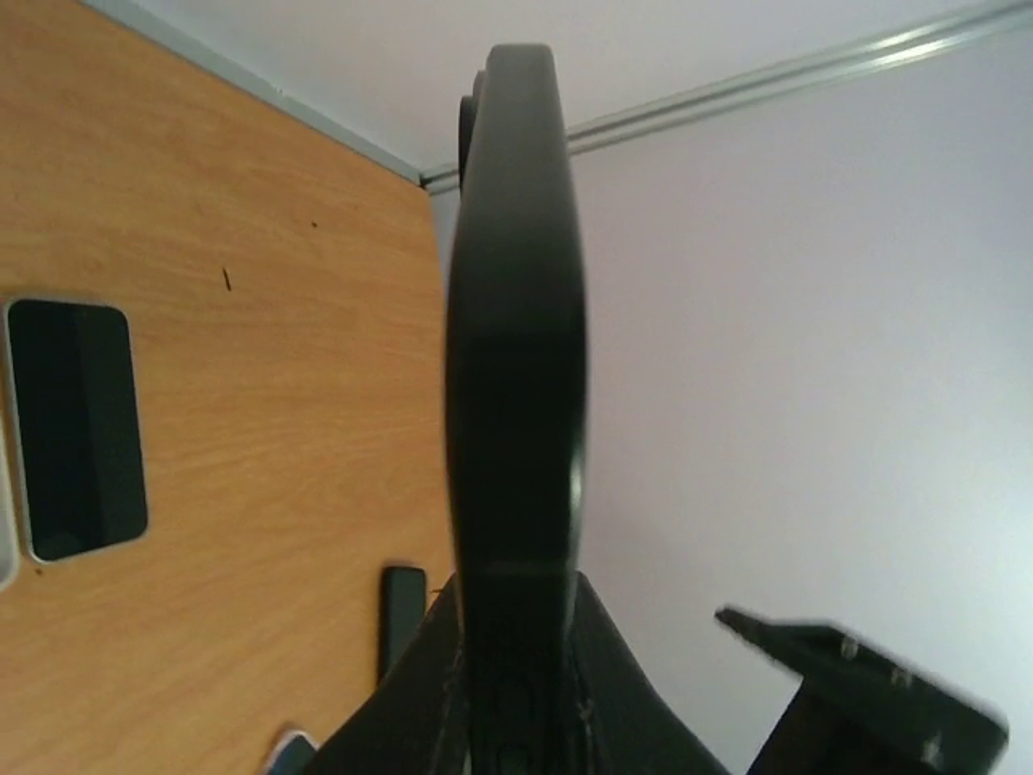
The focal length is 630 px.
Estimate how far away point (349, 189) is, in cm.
68.0
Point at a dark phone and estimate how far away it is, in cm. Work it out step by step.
Location: (70, 354)
Edge pixels: (65, 302), (88, 551)
Size in the image = √((88 − 65)² + (551 − 302)²) = 250 px
Physical size ≈ 14.4 cm
Depth = focal length × physical size / size in the image = 630 × 14.4 / 250 = 36.3 cm
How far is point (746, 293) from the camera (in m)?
0.770
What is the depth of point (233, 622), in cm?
44.8
